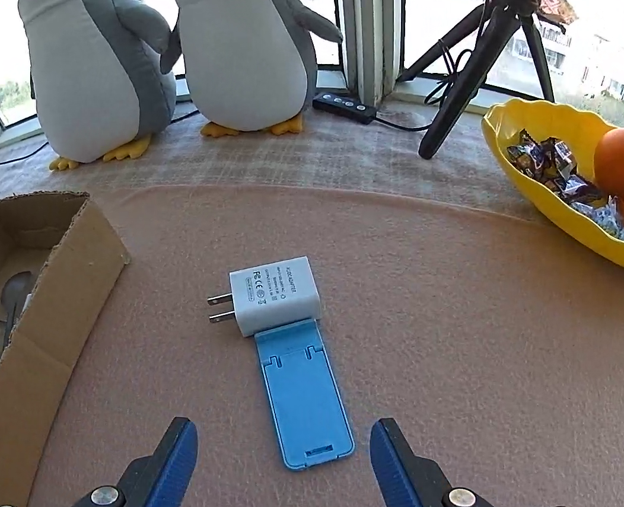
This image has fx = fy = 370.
[request] Which is closest to the camera between the spot at (x=183, y=219) and the spot at (x=199, y=471)?
[reply] The spot at (x=199, y=471) is in front.
[request] From where this photo was taken, how far away is the spot at (x=285, y=430)?
[reply] The depth is 16.5 cm.
[request] Estimate depth: the spot at (x=172, y=105).
[reply] 36.4 cm, roughly.
[request] Say which is more distant from the camera: the spot at (x=544, y=77) or the spot at (x=5, y=291).
[reply] The spot at (x=544, y=77), it's more distant.
[request] The spot at (x=529, y=366) is how far from the camera?
[reply] The camera is 18.2 cm from the spot at (x=529, y=366).
